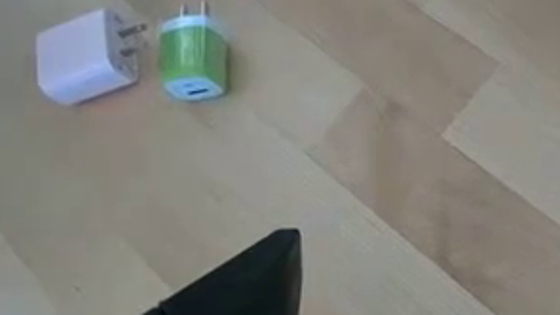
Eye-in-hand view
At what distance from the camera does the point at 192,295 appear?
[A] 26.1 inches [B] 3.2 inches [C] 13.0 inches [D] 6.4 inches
[B] 3.2 inches
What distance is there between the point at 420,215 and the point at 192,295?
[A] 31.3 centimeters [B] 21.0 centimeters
[B] 21.0 centimeters
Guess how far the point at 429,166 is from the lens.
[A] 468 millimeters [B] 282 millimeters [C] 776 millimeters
[B] 282 millimeters
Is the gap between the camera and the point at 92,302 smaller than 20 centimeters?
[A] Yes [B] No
[B] No
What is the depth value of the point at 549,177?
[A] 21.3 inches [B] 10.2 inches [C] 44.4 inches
[B] 10.2 inches
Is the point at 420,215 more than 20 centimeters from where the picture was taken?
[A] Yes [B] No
[A] Yes
